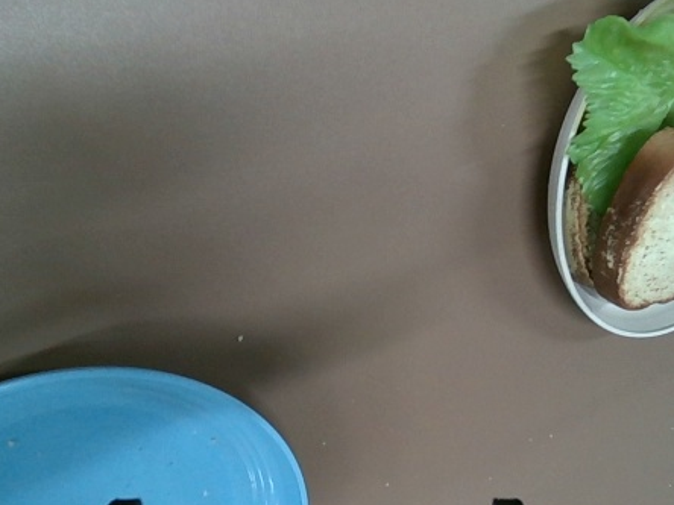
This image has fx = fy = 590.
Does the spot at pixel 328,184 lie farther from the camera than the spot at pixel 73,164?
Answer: yes
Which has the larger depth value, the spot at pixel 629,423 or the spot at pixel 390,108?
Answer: the spot at pixel 629,423
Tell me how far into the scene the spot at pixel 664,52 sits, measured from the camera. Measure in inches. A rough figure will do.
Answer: 10 inches
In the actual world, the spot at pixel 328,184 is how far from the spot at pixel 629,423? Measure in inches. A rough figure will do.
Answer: 12 inches
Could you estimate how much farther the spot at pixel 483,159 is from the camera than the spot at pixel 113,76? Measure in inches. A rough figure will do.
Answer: 3 inches
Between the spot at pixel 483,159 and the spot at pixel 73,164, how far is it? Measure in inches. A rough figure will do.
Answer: 7 inches
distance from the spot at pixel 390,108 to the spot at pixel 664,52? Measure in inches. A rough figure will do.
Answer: 5 inches
